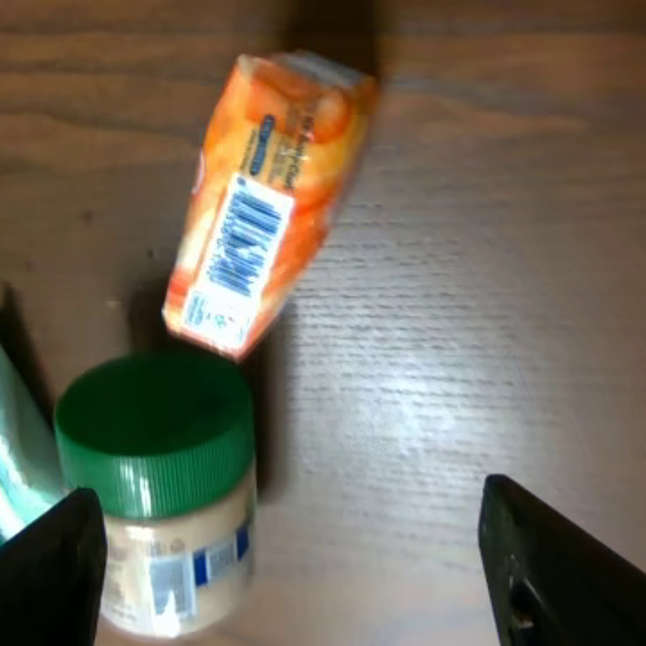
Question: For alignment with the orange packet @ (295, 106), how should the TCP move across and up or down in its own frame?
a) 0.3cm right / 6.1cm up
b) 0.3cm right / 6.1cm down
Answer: a

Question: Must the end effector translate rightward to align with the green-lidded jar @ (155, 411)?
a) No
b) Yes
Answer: a

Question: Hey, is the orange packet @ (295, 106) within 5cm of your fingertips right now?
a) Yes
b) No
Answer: b

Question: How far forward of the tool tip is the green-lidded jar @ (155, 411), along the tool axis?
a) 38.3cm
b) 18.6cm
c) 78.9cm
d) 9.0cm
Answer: d

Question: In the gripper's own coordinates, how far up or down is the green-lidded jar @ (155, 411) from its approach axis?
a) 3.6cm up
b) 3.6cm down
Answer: b

